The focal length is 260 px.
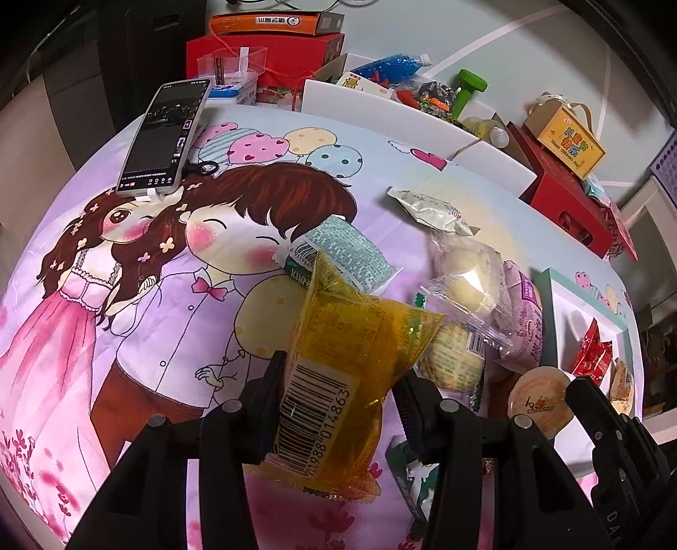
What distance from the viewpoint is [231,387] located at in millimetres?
145

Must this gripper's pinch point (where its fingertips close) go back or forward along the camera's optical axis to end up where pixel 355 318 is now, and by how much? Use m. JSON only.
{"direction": "back", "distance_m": 0.035}

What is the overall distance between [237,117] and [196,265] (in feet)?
0.78

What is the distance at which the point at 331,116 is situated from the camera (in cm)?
33.3

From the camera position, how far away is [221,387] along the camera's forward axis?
14.4 centimetres

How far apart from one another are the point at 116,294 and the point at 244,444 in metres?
0.17

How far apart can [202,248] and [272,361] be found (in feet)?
0.40

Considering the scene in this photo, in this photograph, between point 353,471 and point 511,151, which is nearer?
point 353,471

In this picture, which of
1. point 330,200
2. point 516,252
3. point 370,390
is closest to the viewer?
point 370,390

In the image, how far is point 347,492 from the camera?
0.296 ft

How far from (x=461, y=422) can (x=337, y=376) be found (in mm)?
46

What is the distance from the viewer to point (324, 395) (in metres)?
0.09

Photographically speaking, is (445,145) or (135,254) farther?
(445,145)

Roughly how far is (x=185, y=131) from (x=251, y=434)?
28.1cm

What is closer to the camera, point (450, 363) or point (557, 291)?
point (450, 363)

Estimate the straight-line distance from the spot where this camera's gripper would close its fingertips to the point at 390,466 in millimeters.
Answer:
89

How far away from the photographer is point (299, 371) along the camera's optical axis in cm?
9.1

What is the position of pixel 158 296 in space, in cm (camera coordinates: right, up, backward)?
(-13.1, -0.4, -15.8)

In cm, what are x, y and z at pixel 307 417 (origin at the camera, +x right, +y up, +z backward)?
(-1.1, -4.6, -8.8)

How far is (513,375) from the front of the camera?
163 mm

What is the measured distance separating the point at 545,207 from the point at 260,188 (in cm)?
51.6

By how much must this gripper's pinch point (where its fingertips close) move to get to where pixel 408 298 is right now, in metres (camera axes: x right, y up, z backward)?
(0.056, 0.029, -0.068)

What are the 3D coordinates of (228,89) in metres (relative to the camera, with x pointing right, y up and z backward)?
(-0.181, 0.335, -0.307)

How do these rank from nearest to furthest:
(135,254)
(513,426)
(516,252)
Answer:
(513,426) < (135,254) < (516,252)

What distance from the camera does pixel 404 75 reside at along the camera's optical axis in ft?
1.36

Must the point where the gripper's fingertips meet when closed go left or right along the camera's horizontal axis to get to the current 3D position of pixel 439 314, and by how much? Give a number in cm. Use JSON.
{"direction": "right", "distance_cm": 4.6}

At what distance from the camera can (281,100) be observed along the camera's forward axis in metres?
0.41
